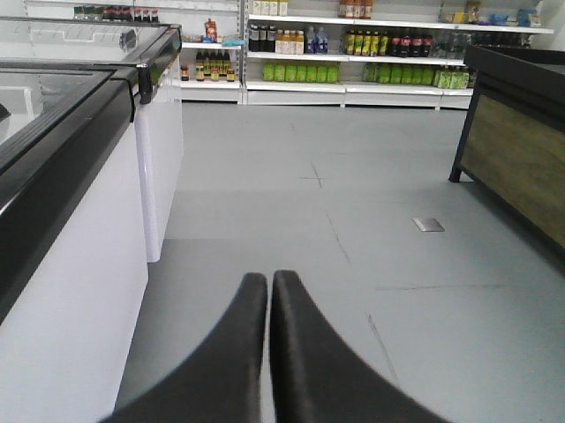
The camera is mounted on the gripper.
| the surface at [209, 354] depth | 0.079 metres |
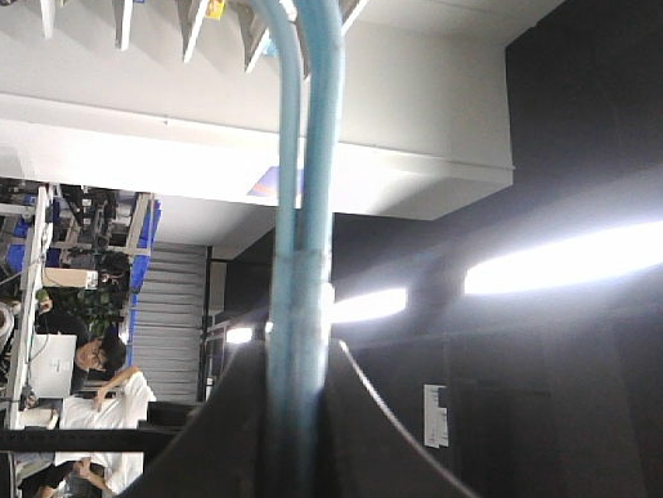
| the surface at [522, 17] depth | 3.535 metres |
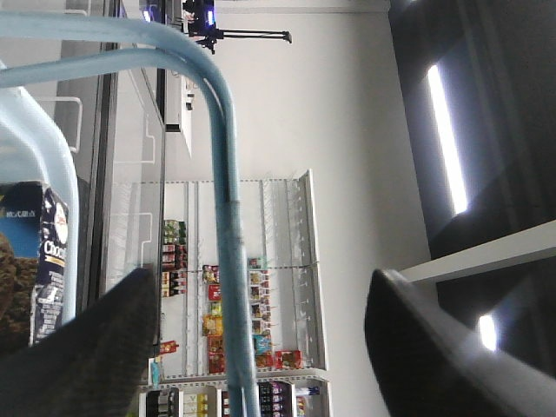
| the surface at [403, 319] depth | 0.098 metres |
